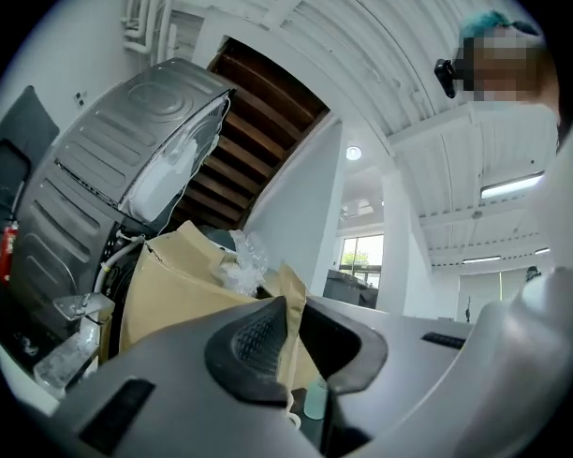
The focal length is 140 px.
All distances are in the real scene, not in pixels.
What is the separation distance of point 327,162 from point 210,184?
1.397 metres

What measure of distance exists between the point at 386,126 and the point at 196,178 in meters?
2.328

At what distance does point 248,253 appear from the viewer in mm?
398

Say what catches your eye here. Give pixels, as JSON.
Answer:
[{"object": "thin tan paper-wrapped strip", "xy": [292, 344]}]

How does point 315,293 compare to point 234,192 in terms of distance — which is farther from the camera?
point 234,192

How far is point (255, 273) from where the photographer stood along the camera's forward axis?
37.5 centimetres

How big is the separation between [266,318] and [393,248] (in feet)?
4.747

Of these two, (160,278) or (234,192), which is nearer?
(160,278)

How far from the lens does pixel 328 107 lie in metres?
1.064

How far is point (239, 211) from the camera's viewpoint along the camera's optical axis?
195.0 cm

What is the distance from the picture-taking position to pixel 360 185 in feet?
8.810

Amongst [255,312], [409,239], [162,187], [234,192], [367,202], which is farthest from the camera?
[367,202]

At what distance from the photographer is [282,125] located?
126.1 centimetres

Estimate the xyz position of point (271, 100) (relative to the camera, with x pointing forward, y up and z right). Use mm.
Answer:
(1136, 1293, -158)

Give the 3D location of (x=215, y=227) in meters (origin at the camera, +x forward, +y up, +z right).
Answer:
(1.937, 0.028, -1.027)

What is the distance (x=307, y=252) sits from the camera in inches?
29.57

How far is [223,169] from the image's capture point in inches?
59.72

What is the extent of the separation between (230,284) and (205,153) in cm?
96.1
